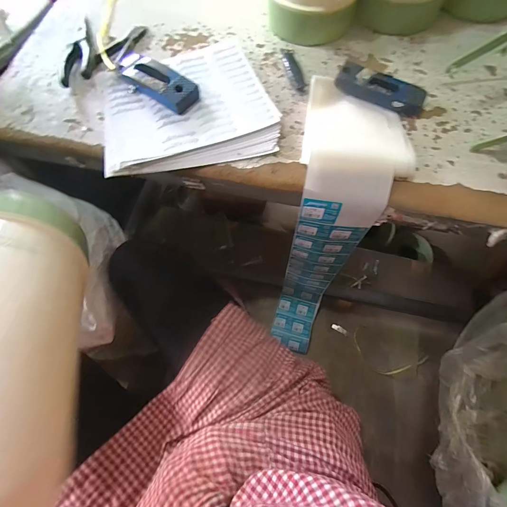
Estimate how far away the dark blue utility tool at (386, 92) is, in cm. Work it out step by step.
Edges: (338, 73), (423, 106)
Real size across the line of sight: about 14.0 cm
Apparent size = sqrt((423 - 338)^2 + (106 - 73)^2) = 91 px
Focal length: about 280 px
Distance from the camera = focal length * real size / apparent size = 280 * 14.0 / 91 = 43.1 cm
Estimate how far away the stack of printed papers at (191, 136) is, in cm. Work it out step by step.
Edges: (104, 143), (282, 115)
Real size across the line of sight: about 27.3 cm
Apparent size = sqrt((282 - 104)^2 + (143 - 115)^2) = 180 px
Distance from the camera = focal length * real size / apparent size = 280 * 27.3 / 180 = 42.5 cm
